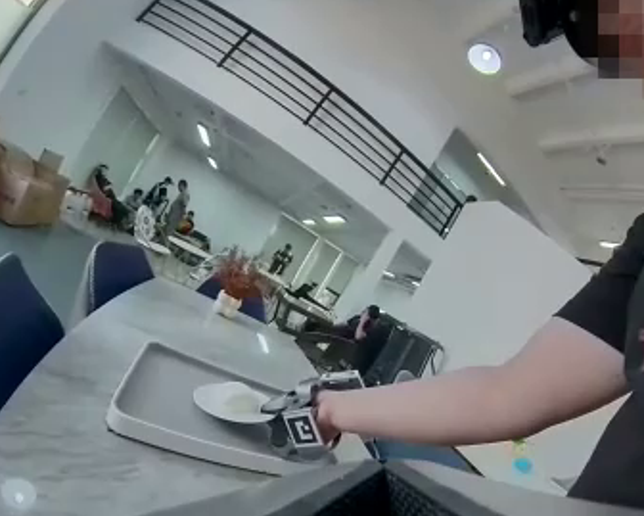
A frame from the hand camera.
Which object has the greater depth, the surface at 361,444 or the surface at 265,106?

Seen from the camera, of the surface at 361,444 and the surface at 265,106 the further one is the surface at 265,106.

Guess how far the surface at 261,244 is from the lens. I need it in feet.

The estimated depth of the surface at 261,244 from the camera is 21.8 ft.

Estimate the distance from the camera to the surface at 451,112. I need it in feet.

The camera is separated from the surface at 451,112 by 14.9 ft.

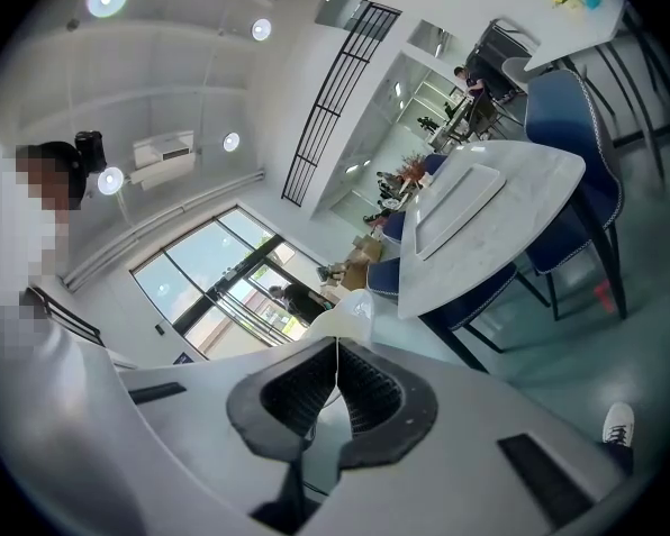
Guess how far the surface at 284,117 is from the lens. I need it in feet.

The estimated depth of the surface at 284,117 from the camera is 11.3 ft.

Estimate the distance from the camera to the surface at 315,237. I need it in feet.

The camera is separated from the surface at 315,237 by 16.0 ft.

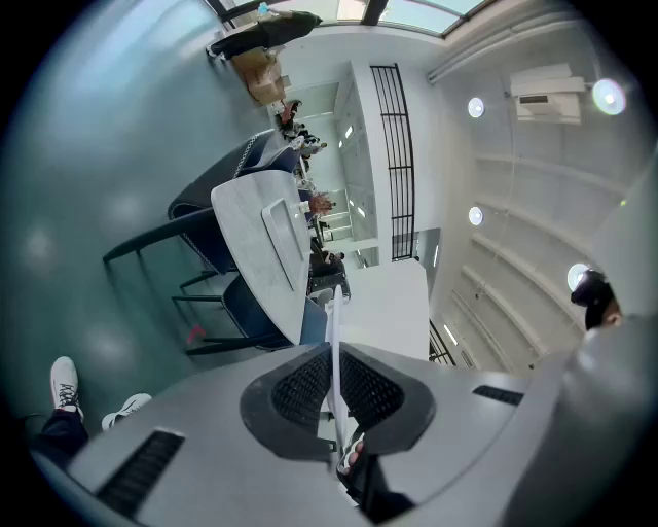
Guess how far the surface at 317,175 is from the lens. I need it in feet.

The estimated depth of the surface at 317,175 from the camera is 19.5 ft.

Estimate the distance from the camera to the surface at 330,182. I need it in feet.

The camera is separated from the surface at 330,182 by 20.0 ft.

